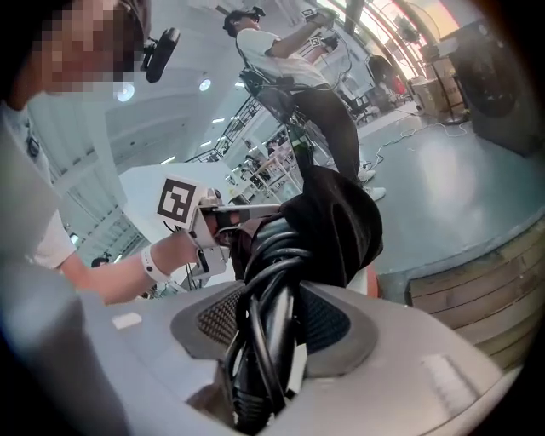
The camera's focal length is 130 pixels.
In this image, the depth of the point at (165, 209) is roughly 0.151 metres.
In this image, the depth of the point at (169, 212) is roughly 0.152 metres.
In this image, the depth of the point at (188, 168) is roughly 4.103 metres.
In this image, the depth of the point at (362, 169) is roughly 1.181 metres.
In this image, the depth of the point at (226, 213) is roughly 0.182 metres.
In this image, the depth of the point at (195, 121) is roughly 5.481 metres.
